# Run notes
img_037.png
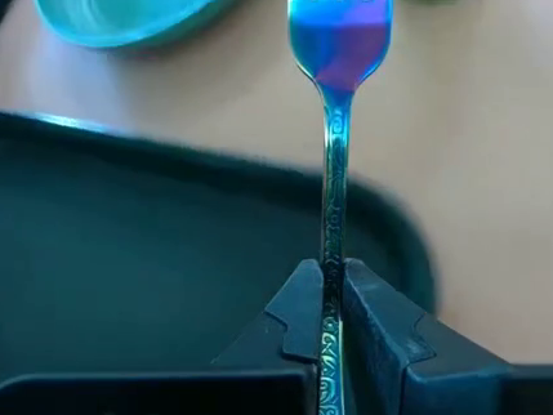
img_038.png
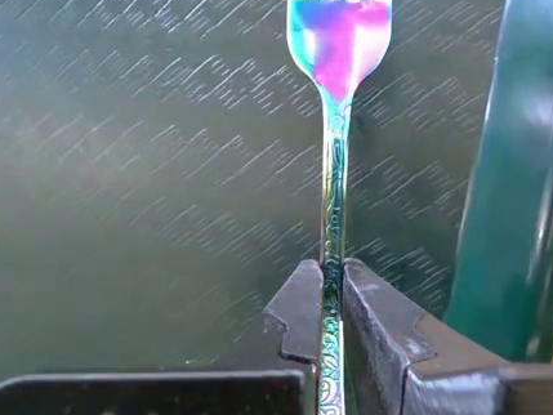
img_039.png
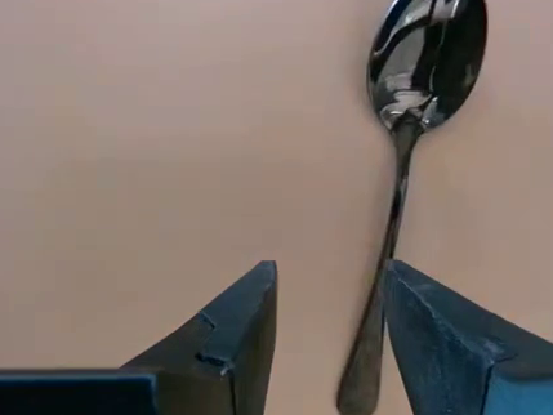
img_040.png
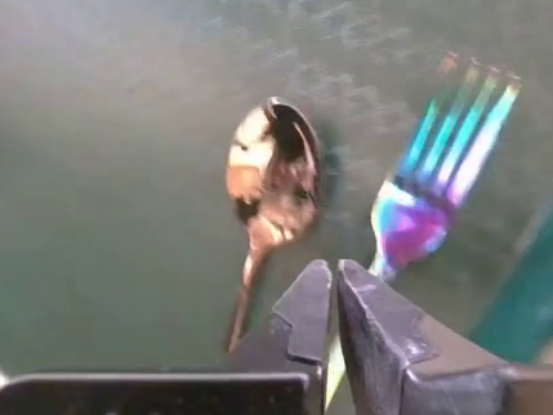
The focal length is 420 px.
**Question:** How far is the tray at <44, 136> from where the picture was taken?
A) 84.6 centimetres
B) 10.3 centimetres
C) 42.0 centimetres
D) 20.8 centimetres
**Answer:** D

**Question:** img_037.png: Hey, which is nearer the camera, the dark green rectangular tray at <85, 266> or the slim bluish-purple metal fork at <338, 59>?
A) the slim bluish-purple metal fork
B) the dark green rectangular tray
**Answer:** A

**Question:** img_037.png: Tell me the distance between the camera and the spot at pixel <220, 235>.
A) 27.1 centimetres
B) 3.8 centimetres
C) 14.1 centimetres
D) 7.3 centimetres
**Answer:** A

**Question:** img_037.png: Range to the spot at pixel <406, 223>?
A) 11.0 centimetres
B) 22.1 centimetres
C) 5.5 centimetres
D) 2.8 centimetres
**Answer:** B

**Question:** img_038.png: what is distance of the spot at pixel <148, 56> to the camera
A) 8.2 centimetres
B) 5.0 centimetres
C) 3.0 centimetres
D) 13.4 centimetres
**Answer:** D

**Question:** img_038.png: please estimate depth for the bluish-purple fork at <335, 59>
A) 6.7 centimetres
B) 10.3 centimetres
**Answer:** B

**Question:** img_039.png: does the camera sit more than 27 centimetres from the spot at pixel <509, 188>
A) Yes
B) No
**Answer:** B

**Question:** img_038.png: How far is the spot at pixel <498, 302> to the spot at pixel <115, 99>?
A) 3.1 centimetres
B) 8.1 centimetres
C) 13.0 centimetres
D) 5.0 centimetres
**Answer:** C

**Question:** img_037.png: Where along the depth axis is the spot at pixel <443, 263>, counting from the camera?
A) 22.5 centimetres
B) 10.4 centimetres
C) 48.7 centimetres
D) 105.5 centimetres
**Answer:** A

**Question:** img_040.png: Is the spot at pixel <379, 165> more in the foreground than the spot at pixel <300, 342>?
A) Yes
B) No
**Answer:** B

